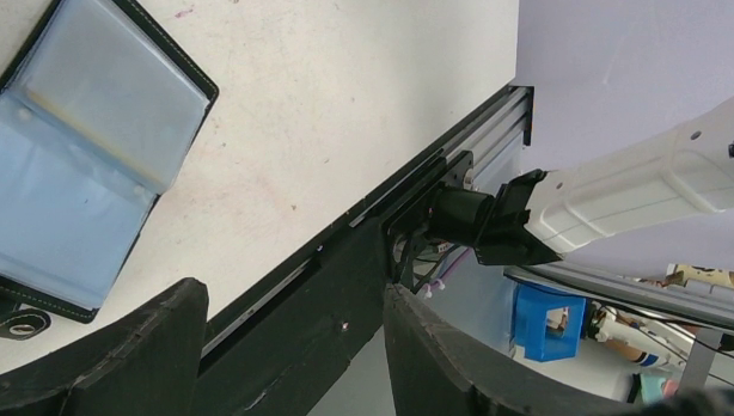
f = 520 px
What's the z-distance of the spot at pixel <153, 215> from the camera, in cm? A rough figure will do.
approx. 30 centimeters
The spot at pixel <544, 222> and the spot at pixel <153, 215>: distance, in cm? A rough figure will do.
approx. 34 centimeters
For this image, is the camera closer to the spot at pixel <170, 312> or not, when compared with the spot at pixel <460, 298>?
yes
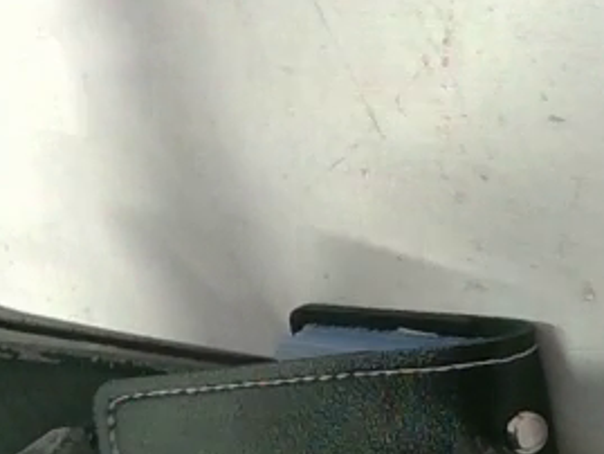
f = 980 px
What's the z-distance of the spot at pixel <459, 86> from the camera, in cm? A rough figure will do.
approx. 15 centimeters
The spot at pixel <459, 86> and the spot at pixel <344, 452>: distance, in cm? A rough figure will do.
approx. 6 centimeters
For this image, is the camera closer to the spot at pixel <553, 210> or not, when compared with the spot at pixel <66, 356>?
yes
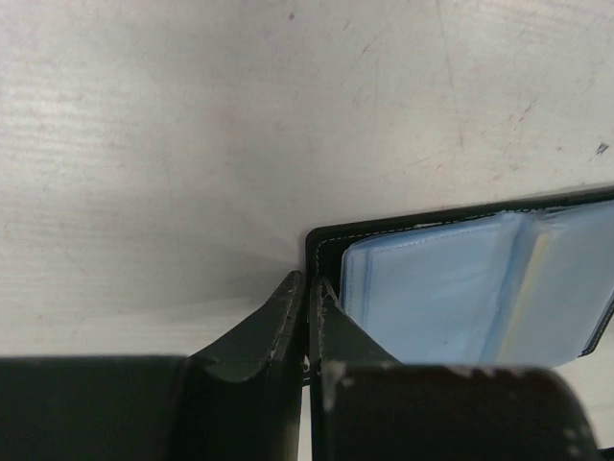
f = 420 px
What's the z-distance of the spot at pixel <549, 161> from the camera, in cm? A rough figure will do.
approx. 15 centimeters
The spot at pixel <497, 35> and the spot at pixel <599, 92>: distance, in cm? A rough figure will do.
approx. 5 centimeters
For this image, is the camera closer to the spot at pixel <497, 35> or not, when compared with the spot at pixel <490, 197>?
yes
